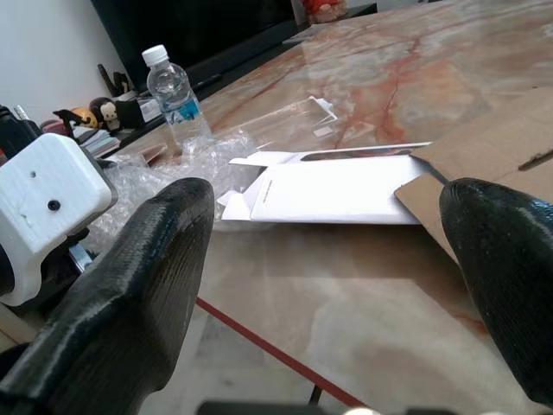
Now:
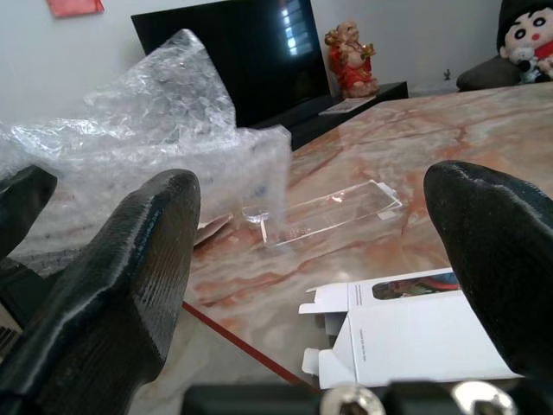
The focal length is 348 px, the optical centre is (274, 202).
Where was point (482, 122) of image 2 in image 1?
[438, 32]
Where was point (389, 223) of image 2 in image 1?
[323, 139]
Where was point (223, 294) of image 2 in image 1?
hidden
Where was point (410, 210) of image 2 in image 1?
[348, 125]
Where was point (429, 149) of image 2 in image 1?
[378, 62]
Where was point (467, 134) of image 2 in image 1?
[420, 45]
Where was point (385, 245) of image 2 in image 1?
hidden
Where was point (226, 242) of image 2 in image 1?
hidden
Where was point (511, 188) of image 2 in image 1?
on the gripper
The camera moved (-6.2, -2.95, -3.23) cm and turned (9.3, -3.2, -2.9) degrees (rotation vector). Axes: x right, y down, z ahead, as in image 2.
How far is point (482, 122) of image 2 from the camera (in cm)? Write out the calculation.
Same point in image 1: (438, 32)
Lens distortion: small
Without the rotation = (438, 32) rotated by (-9.3, 3.2, 2.9) degrees = (458, 102)
Parallax in x = 458 − 482 = -24 px
Pixels from centre = 458 − 274 = 184 px
Depth = (focal length × move right − pixels from centre × move ahead) ÷ parallax = (348 × (-6.2) − 184 × (-3.23)) ÷ (-24) = (-2157.6 − (-594.32)) ÷ (-24) = -1563.28 ÷ (-24) = 65.1 cm
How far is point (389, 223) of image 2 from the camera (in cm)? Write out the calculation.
Same point in image 1: (323, 139)
Lens distortion: small
Without the rotation = (323, 139) rotated by (-9.3, 3.2, 2.9) degrees = (344, 199)
Parallax in x = 344 − 389 = -45 px
Pixels from centre = 344 − 274 = 70 px
Depth = (focal length × move right − pixels from centre × move ahead) ÷ parallax = (348 × (-6.2) − 70 × (-3.23)) ÷ (-45) = (-2157.6 − (-226.1)) ÷ (-45) = -1931.5 ÷ (-45) = 42.9 cm
